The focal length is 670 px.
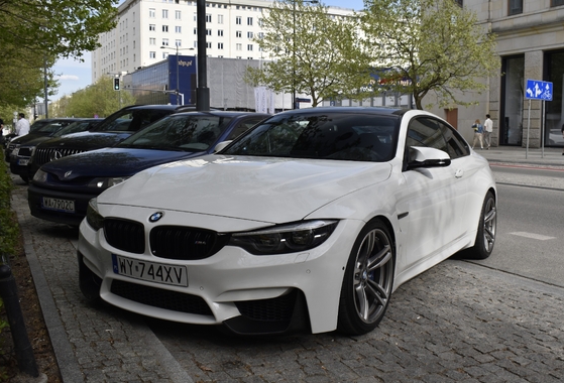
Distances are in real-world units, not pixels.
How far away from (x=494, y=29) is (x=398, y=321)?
34244 mm

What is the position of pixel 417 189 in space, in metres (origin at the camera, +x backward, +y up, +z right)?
(-4.90, 0.01, 0.99)

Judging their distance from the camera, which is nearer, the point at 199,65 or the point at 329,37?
the point at 199,65

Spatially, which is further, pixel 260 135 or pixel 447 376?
pixel 260 135

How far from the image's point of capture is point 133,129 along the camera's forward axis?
1122 cm

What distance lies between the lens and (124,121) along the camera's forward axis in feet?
38.2

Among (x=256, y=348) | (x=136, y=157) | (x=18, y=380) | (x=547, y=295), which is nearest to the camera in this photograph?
(x=18, y=380)

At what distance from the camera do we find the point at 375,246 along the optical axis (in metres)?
4.31

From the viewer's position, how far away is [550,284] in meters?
5.69

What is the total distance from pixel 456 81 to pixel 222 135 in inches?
1015

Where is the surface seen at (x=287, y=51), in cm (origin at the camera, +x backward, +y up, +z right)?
(-4541, 941, 34)

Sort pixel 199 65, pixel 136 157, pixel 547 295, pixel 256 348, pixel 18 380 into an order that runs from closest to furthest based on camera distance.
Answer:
pixel 18 380 → pixel 256 348 → pixel 547 295 → pixel 136 157 → pixel 199 65

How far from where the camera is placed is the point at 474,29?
36237 millimetres

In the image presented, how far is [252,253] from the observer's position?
146 inches

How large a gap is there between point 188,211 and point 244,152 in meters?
1.71

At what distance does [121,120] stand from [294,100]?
3542 centimetres

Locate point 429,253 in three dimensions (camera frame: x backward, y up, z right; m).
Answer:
(-5.21, -0.48, 1.14)

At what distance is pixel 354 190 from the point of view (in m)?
4.19

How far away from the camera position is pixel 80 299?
15.8 ft

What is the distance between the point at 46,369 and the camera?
3557 mm

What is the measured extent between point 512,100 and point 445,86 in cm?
380

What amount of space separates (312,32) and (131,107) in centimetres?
3437

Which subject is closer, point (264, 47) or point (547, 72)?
point (547, 72)
